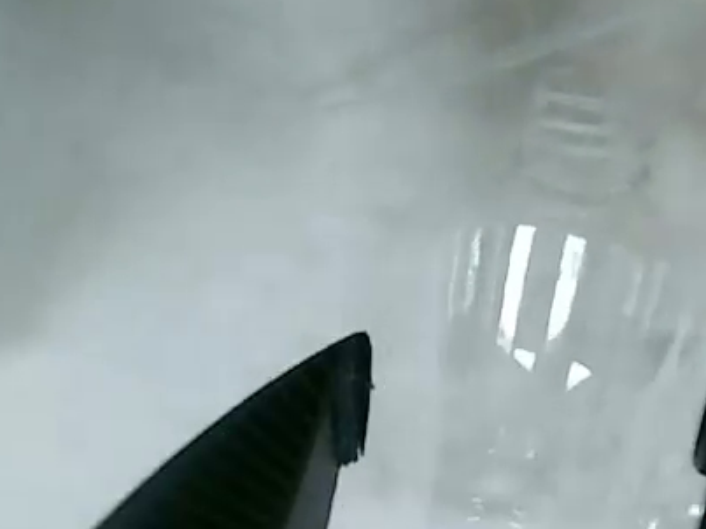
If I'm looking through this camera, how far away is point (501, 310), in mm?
157 mm
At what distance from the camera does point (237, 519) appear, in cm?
9.5 cm
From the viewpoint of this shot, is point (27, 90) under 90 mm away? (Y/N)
N
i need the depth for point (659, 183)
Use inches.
5.6 in
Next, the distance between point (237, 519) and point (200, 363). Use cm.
8.2 cm
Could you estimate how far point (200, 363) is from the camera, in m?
0.174 m
